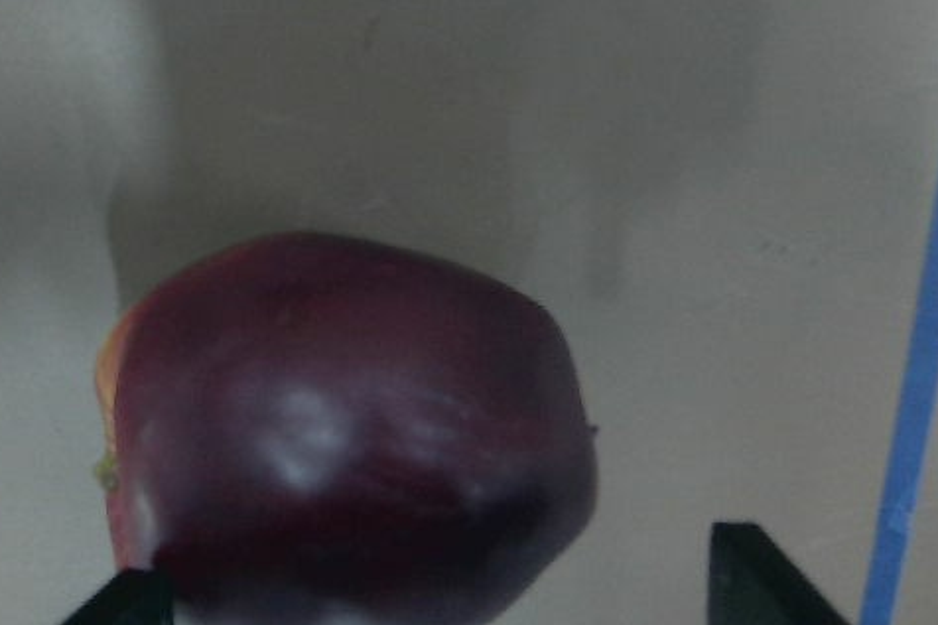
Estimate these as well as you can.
### In its own camera frame, must the tool tip rise or drop to point straight at the maroon apple? Format: JSON
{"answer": "up"}

### Left or right of the claw is the maroon apple? Format: JSON
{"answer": "left"}

### Report the depth value at the maroon apple. Give it in centimetres. Roughly is fine. Format: JSON
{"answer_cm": 14}

